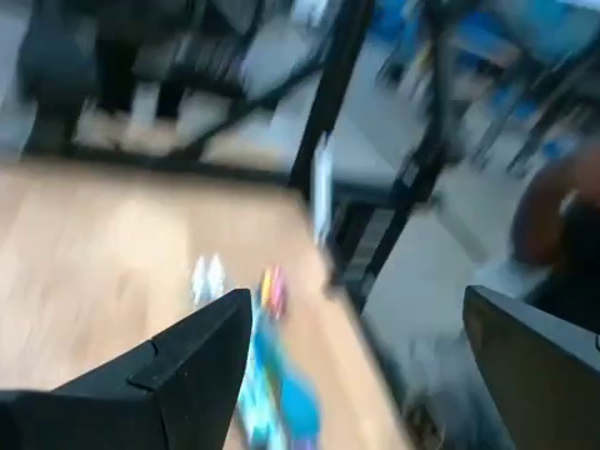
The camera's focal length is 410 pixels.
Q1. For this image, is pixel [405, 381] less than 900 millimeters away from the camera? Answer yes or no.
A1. yes

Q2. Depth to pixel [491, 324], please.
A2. Around 89 millimeters.

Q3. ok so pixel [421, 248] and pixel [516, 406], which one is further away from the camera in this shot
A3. pixel [421, 248]

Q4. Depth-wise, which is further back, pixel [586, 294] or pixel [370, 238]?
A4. My answer is pixel [370, 238].

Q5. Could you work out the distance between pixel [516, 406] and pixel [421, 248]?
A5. It's about 2130 millimeters.

